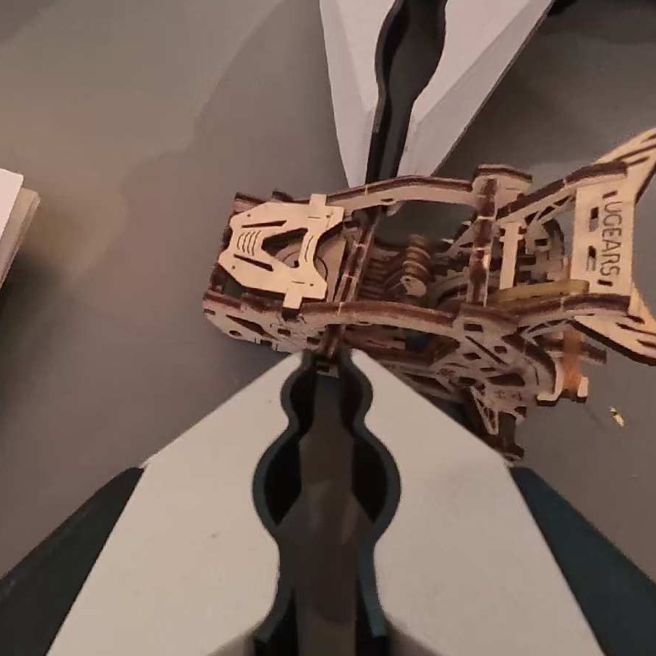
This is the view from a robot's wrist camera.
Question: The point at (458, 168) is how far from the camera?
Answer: about 220 mm

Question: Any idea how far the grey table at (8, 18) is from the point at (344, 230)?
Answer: about 130 mm

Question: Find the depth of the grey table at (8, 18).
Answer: about 199 mm

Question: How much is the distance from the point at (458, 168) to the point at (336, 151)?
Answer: about 45 mm

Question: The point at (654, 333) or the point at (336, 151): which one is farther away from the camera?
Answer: the point at (336, 151)

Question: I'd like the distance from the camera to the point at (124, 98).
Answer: about 197 mm

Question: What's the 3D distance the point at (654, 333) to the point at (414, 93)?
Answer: about 143 mm

